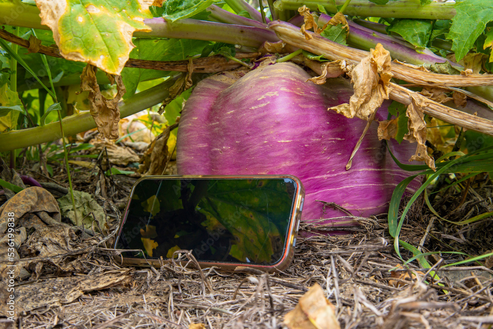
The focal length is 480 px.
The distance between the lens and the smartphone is 39.6 cm.
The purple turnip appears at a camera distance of 41.5 cm.
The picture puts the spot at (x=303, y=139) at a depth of 41.8 cm.
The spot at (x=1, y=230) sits 38.1 cm from the camera.
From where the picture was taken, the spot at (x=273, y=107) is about 41.7 cm away.
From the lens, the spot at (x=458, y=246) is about 40.0 cm away.
